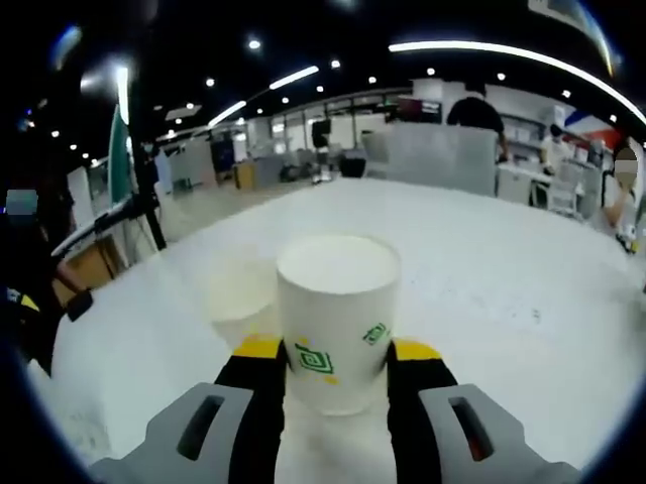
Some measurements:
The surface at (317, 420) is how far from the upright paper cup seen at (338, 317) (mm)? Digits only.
117
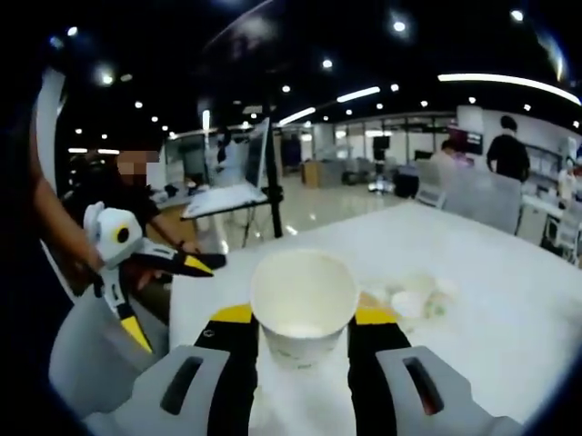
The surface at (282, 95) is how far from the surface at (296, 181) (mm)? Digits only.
2795
